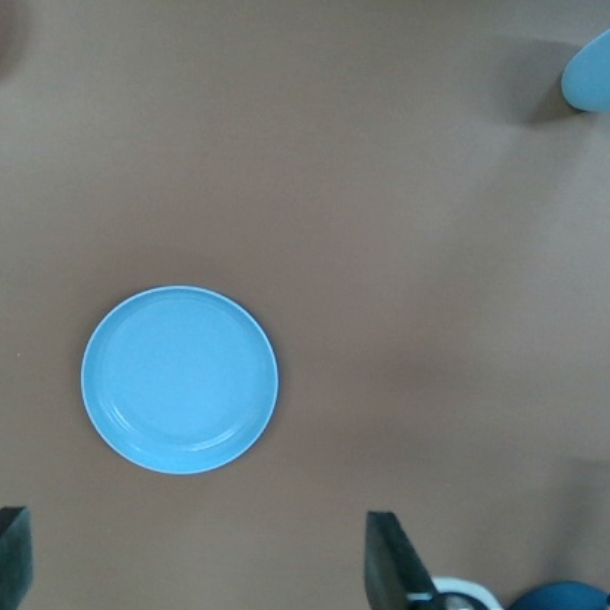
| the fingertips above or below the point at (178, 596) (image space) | above |
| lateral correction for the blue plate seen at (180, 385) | left |
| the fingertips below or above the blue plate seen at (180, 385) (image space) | below |
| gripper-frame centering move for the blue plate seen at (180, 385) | 49 millimeters left, then 61 millimeters down |
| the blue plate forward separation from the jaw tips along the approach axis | 432 millimeters |
